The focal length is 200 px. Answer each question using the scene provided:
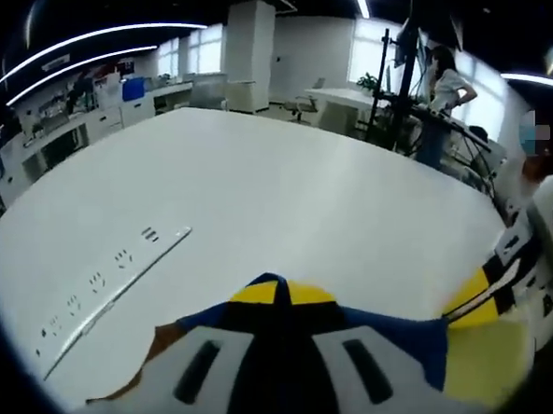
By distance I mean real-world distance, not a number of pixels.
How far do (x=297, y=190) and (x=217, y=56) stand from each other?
5.603 metres

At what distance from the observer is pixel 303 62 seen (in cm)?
371.3

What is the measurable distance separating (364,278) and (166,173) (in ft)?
1.016

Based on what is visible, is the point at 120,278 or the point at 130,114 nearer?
the point at 120,278

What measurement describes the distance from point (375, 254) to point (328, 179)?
0.147 metres

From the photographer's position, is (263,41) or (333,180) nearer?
(333,180)

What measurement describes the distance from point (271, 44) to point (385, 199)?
4778 millimetres

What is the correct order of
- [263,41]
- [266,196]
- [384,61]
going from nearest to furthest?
[266,196] → [384,61] → [263,41]

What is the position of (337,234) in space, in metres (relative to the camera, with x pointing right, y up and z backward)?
(0.066, -0.030, -0.206)

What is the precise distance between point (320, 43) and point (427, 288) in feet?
16.497

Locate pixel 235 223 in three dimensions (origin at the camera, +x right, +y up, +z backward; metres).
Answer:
(-0.044, -0.018, -0.210)

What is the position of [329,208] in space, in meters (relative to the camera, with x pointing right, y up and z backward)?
(0.066, -0.002, -0.241)

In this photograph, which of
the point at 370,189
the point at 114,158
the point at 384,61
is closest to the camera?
the point at 370,189

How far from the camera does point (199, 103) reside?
1.932 metres

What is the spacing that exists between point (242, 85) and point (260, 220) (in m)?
3.882

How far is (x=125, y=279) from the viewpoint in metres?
0.136

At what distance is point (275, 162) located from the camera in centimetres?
32.7

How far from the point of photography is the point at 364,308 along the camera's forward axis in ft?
0.453

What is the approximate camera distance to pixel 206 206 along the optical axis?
0.748ft

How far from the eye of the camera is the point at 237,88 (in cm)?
329.0

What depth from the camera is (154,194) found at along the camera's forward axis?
0.783ft

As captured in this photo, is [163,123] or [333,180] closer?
[333,180]

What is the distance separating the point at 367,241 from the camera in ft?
0.653
